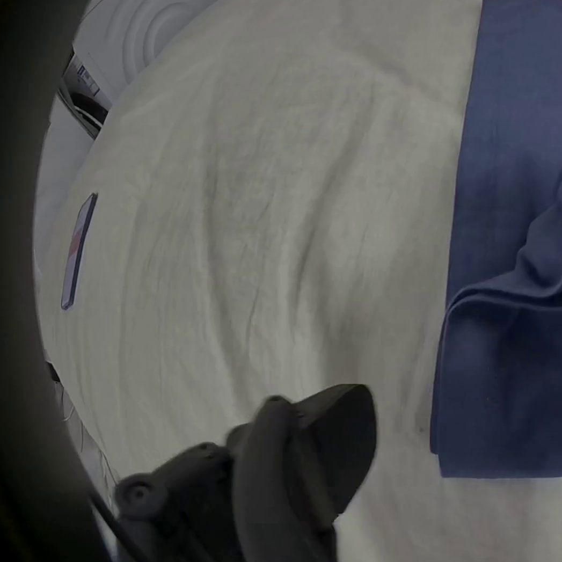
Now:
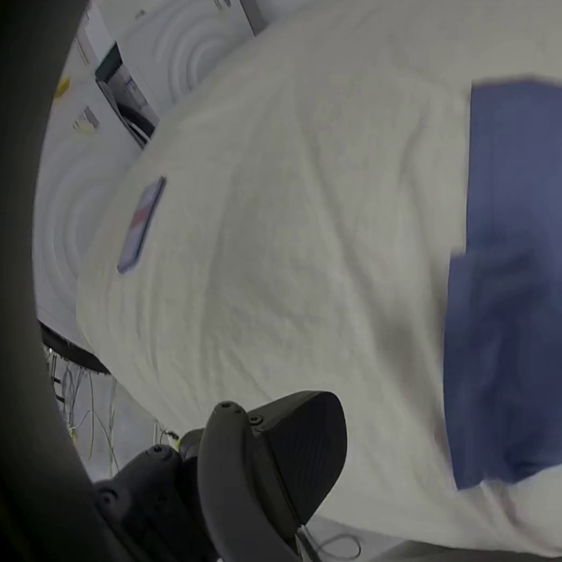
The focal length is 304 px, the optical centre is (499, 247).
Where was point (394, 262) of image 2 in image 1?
hidden
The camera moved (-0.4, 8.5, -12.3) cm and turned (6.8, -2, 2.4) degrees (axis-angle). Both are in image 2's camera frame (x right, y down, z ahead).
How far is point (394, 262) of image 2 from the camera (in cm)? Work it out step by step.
In image 1: hidden, so can't triangulate
Depth: about 21.9 cm
